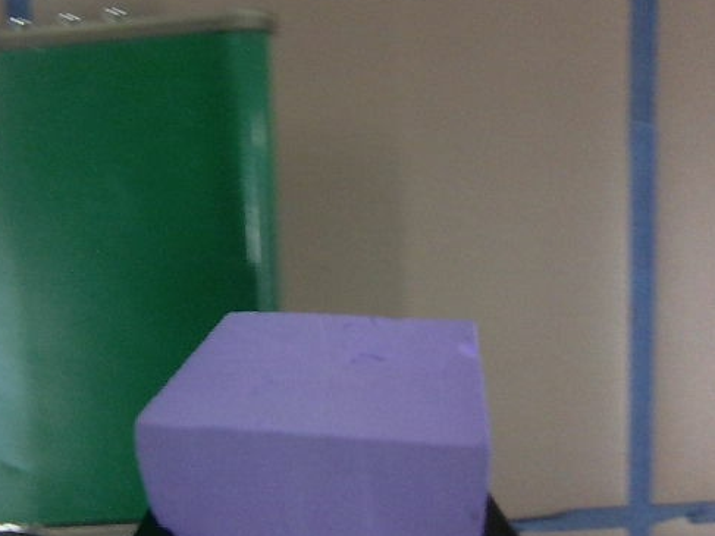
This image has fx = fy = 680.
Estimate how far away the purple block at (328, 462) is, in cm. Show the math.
Actual size ≈ 6.3 cm
Endpoints: (138, 462), (489, 462)
Apparent size = 489 − 138 = 351 px
Depth = focal length × actual size / apparent size = 680 × 6.3 / 351 = 12.2 cm
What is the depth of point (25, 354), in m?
0.212
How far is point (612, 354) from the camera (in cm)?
27.3
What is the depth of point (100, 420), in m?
0.214
